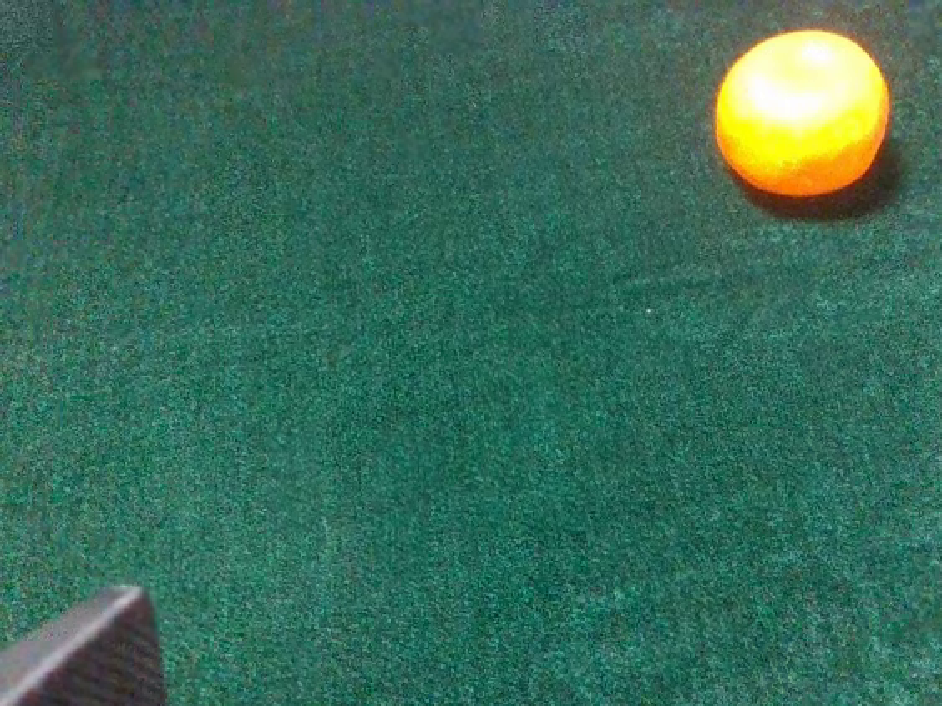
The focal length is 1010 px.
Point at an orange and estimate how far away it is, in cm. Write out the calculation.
Position in the image: (804, 104)
Edge pixels: (715, 113), (889, 113)
Span in pixels = 889 − 715 = 174 px
Real span ≈ 7.5 cm
Distance from the camera = focal length × real span ÷ span in pixels = 1010 × 7.5 ÷ 174 = 43.5 cm
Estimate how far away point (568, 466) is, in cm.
41.4
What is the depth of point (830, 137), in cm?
43.9
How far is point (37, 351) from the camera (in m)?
0.45
